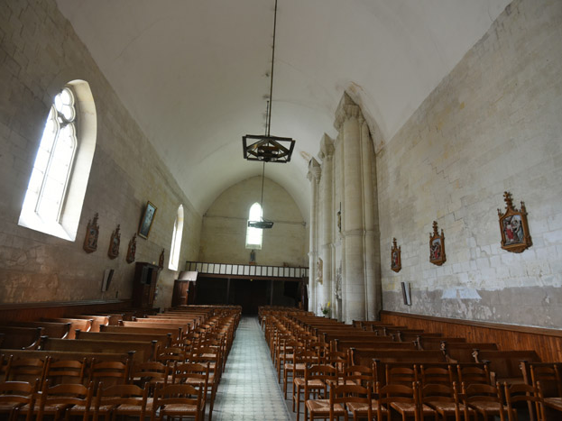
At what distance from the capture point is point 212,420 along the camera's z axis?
3.97 meters

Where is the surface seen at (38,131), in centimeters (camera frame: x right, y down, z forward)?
(-483, -158, 672)

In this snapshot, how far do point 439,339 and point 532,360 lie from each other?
5.00 ft

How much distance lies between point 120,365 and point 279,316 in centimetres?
964

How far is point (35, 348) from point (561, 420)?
21.2 feet

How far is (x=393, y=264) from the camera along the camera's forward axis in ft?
34.9

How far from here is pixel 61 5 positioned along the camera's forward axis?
7.10 metres

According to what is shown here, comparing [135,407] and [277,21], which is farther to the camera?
[277,21]

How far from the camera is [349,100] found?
13.2m

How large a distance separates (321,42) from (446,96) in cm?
535

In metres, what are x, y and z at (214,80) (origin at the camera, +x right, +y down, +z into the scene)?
(-2.68, -5.23, 13.50)

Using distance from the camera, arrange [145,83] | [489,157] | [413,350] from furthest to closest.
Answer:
[145,83], [489,157], [413,350]

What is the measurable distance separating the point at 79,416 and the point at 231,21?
11487mm

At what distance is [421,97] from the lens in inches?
373

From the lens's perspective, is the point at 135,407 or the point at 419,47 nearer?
the point at 135,407

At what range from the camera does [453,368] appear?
3912mm

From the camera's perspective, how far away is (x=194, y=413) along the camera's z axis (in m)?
3.11

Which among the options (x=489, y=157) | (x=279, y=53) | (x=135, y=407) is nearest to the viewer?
(x=135, y=407)

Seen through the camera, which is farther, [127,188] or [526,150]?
[127,188]

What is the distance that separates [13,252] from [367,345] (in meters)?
6.75

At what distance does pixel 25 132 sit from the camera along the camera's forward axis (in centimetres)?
641

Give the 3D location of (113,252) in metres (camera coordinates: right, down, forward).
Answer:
(-5.24, 1.33, 10.50)

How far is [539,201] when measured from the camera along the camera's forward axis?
5.41 meters
